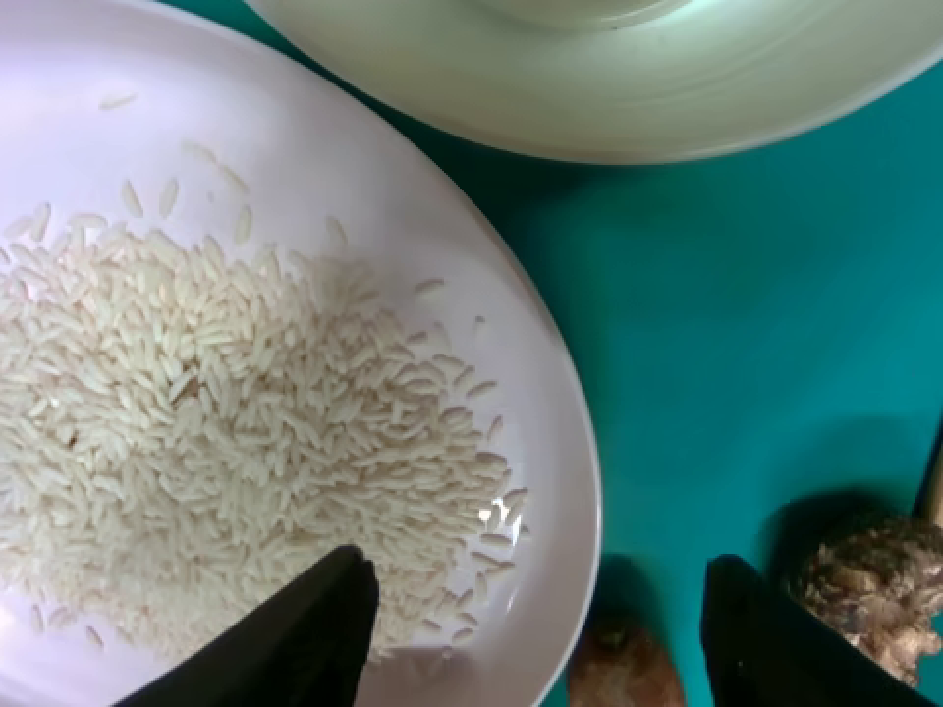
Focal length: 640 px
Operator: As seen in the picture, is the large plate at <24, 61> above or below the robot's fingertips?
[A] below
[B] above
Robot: B
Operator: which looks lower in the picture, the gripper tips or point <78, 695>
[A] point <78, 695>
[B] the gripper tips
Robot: A
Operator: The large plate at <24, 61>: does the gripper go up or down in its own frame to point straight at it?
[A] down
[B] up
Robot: B
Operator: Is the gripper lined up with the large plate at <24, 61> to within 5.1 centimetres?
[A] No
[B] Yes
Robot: A
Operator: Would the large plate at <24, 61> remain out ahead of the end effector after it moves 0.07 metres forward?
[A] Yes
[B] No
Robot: B
